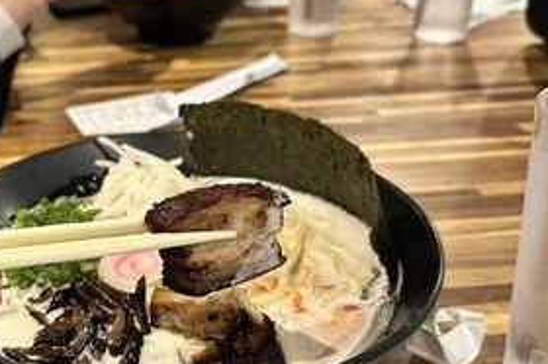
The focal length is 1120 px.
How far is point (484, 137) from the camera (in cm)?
69.0
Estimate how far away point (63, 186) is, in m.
0.599
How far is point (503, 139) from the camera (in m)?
0.687
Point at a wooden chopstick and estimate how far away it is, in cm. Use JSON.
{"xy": [61, 253], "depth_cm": 42.7}
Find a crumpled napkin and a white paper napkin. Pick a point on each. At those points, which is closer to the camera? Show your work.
Crumpled napkin: at (453, 357), depth ≈ 47.7 cm
White paper napkin: at (167, 100), depth ≈ 76.7 cm
Depths: 47.7 < 76.7
Closer to the camera: crumpled napkin
